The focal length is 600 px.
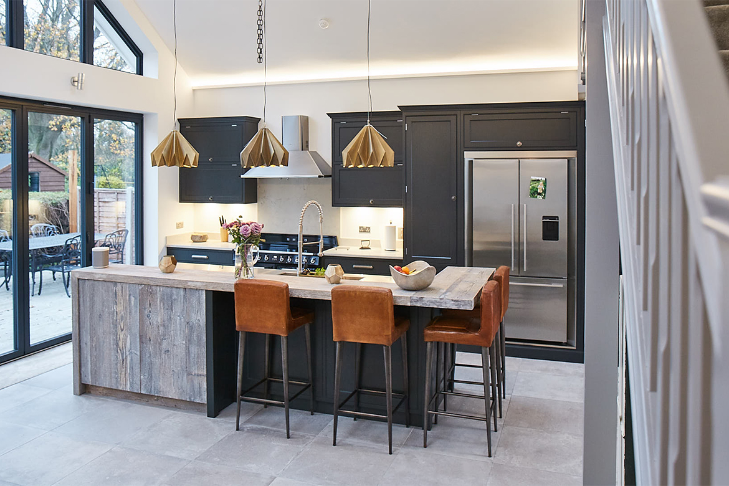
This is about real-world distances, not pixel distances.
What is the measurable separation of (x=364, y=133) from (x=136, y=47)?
4074 mm

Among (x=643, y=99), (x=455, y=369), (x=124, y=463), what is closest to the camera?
(x=643, y=99)

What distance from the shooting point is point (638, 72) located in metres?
1.11

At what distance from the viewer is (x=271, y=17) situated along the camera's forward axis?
6340mm

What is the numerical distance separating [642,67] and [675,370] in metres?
0.57

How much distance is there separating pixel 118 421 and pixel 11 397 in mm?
1109

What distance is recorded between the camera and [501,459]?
3697 millimetres

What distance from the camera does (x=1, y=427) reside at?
13.5 feet

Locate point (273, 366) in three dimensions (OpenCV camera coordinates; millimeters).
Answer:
(-688, 933, 4508)

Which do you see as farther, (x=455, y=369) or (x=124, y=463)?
(x=455, y=369)

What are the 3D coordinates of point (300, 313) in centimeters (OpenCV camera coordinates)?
(-46, 50, 423)

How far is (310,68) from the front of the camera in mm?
7195

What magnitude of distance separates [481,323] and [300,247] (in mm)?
1837

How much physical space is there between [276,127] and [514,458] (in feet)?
16.8

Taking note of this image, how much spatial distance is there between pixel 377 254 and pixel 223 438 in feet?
9.73

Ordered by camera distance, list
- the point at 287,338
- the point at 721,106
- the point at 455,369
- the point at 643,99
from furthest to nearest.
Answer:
the point at 455,369, the point at 287,338, the point at 643,99, the point at 721,106

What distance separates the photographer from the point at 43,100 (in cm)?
573

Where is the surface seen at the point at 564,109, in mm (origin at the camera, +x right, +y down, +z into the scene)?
(1891, -1259, 5660)

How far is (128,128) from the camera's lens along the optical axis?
6941 millimetres

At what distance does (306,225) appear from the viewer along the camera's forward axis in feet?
24.6

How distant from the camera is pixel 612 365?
2.68 meters

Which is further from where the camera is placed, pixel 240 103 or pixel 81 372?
pixel 240 103

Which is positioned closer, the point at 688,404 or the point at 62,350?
the point at 688,404
